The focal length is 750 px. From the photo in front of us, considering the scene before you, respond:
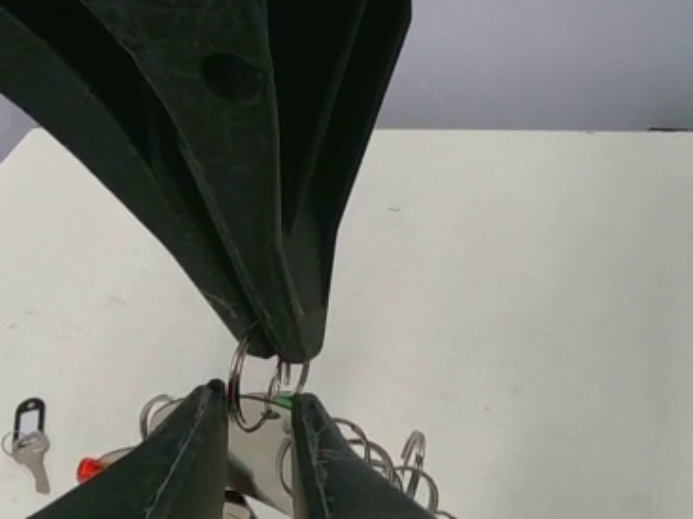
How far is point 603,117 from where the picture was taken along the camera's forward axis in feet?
2.24

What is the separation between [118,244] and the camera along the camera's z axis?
64.2cm

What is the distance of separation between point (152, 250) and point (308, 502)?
56.2 cm

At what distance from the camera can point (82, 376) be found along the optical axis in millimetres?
535

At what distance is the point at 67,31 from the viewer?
99mm

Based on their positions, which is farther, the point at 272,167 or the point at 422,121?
the point at 422,121

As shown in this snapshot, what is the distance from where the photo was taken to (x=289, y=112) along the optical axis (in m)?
0.13

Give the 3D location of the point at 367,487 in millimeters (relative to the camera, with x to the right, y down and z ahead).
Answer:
(3, 29, 92)

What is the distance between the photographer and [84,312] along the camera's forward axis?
1.921 ft

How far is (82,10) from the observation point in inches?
3.95

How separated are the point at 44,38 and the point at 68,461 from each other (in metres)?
0.44

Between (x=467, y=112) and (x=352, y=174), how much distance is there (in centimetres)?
58.2

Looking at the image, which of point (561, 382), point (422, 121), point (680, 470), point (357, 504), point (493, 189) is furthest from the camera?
point (422, 121)

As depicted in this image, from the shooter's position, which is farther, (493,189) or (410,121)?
(410,121)

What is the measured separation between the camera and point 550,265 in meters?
0.54

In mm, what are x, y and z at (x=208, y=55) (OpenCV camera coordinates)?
(-18, -26, 97)

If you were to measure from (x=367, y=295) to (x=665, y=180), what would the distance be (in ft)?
0.78

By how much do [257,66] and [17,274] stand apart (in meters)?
0.61

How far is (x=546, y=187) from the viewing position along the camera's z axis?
1.949 ft

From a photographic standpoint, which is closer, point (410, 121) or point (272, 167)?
point (272, 167)

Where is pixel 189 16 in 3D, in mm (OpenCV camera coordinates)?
(-19, -29, 89)

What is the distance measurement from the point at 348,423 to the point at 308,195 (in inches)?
13.37

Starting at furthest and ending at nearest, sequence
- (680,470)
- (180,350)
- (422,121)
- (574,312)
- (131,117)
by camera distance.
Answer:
(422,121)
(180,350)
(574,312)
(680,470)
(131,117)
